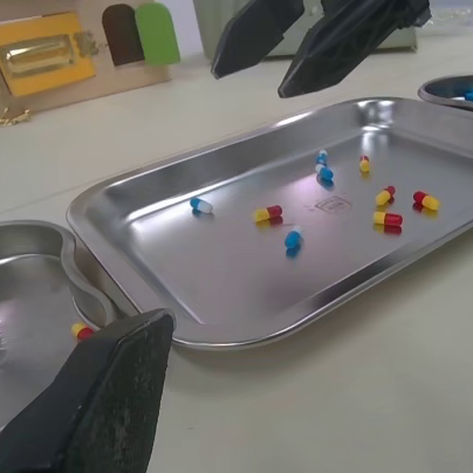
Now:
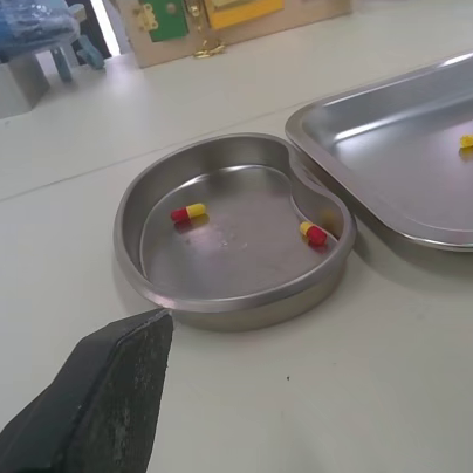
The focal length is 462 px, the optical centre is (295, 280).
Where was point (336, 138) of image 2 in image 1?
[128, 219]
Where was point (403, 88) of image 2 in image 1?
[201, 162]
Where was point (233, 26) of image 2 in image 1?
[39, 93]
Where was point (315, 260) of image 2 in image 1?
hidden
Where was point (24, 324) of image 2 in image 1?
out of view
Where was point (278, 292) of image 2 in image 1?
hidden
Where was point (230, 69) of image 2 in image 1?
[32, 140]
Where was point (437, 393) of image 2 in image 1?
out of view
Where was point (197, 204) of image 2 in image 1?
out of view
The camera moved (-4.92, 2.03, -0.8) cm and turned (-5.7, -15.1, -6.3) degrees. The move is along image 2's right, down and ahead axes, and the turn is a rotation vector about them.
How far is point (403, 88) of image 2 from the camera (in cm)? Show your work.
Match in image 1: (201, 162)
Lens distortion: small
Without the rotation = (201, 162) rotated by (5.7, 15.1, 6.3) degrees = (339, 110)
Shift in x = 339 - 403 = -64 px
Pixels from centre = 339 - 295 = 44 px
Depth = (focal length · move right - pixels from centre · move ahead) / shift = (462 · (-4.92) - 44 · (-0.8)) / (-64) = (-2273.04 - (-35.2)) / (-64) = -2237.84 / (-64) = 35.0 cm
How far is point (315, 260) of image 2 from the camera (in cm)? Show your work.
Match in image 1: hidden, so can't triangulate
Depth by eye ≈ 23.0 cm
